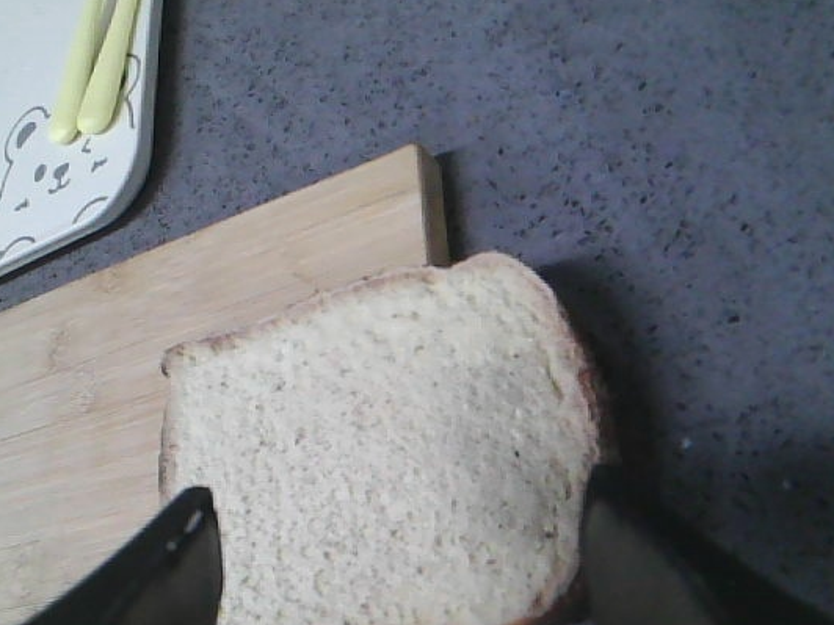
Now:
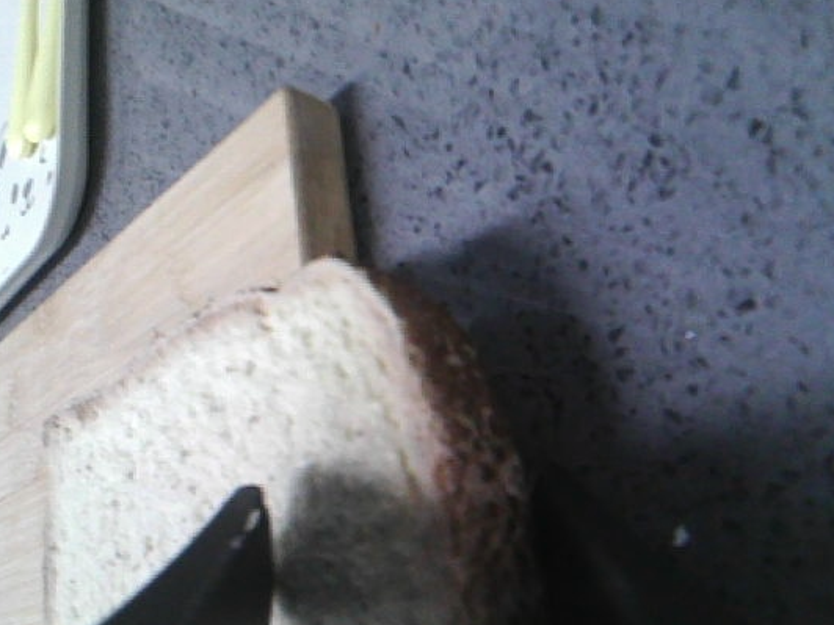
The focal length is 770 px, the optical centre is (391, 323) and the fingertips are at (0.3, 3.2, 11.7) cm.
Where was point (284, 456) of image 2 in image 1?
[448, 370]
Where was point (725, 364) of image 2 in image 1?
[719, 349]
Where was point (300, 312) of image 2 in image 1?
[467, 282]
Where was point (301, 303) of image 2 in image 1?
[470, 276]
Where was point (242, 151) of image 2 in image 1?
[368, 179]
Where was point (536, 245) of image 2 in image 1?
[598, 274]
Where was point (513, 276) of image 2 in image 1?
[579, 290]
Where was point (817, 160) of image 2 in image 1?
[778, 248]
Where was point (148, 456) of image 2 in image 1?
[302, 373]
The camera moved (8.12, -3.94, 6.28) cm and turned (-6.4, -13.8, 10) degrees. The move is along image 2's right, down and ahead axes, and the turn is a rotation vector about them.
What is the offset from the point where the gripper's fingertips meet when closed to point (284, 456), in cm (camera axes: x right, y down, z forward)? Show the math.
In image 1: (448, 370)
Lens distortion: small
With the camera's turn undone = (448, 370) rotated by (6.4, 13.8, -10) degrees = (641, 256)
Disparity in x = 641 - 284 = 357 px
Pixels from centre = 641 - 391 = 250 px
Depth = (focal length * move right - pixels from centre * move ahead) / disparity = (770 * 8.12 - 250 * 6.28) / 357 = (6252.4 - 1570) / 357 = 4682.4 / 357 = 13.1 cm
Right of the camera = (x - centre x) * depth / focal length = (284 - 391) * 13.1 / 770 = -1.8 cm
Down from the camera = (y - centre y) * depth / focal length = (456 - 323) * 13.1 / 770 = 2.3 cm
Offset = (right, down, depth) - fingertips = (-1.8, 2.3, 13.1) - (0.3, 3.2, 11.7) = (-2.1, -0.9, 1.4) cm
Would closing now pinch that exact spot? no
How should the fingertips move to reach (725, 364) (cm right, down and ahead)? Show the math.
In image 1: (719, 349)
Lens distortion: small
With the camera's turn undone = (719, 349) rotated by (6.4, 13.8, -10) degrees = (963, 176)
Disparity in x = 963 - 725 = 238 px
Pixels from centre = 963 - 391 = 572 px
Depth = (focal length * move right - pixels from centre * move ahead) / disparity = (770 * 8.12 - 572 * 6.28) / 238 = (6252.4 - 3592.16) / 238 = 2660.24 / 238 = 11.2 cm
Right of the camera = (x - centre x) * depth / focal length = (725 - 391) * 11.2 / 770 = 4.9 cm
Down from the camera = (y - centre y) * depth / focal length = (364 - 323) * 11.2 / 770 = 0.6 cm
Offset = (right, down, depth) - fingertips = (4.9, 0.6, 11.2) - (0.3, 3.2, 11.7) = (4.6, -2.6, -0.5) cm
Would closing now pinch that exact spot? no
